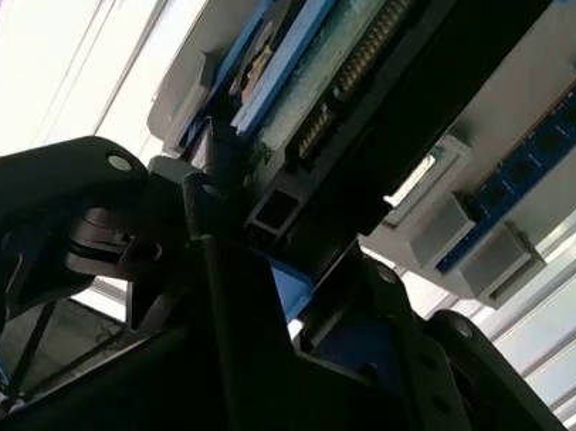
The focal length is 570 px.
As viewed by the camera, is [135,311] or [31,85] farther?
[31,85]

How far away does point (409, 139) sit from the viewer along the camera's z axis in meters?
0.105

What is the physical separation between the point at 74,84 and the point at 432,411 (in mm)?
228

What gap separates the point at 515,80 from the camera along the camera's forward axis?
26.0 cm

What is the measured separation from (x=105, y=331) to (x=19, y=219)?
1.425m

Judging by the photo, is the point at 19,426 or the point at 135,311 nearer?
the point at 19,426

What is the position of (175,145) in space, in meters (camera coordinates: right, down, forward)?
(-0.053, -0.033, 0.261)

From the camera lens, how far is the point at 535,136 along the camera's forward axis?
0.884 feet

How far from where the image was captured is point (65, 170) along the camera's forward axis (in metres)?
0.094

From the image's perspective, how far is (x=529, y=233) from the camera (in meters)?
0.307

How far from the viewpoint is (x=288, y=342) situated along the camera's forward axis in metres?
0.084

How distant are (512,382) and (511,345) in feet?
0.879

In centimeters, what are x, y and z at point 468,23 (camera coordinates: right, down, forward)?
(2.9, -3.1, 9.5)

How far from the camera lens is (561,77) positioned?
26.1 centimetres

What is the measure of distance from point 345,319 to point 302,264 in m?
0.015

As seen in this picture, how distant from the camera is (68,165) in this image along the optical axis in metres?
0.096

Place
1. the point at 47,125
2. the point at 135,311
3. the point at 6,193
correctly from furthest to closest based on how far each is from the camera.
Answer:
the point at 47,125
the point at 135,311
the point at 6,193

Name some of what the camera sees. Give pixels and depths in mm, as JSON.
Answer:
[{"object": "disk", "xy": [386, 33], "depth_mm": 100}]
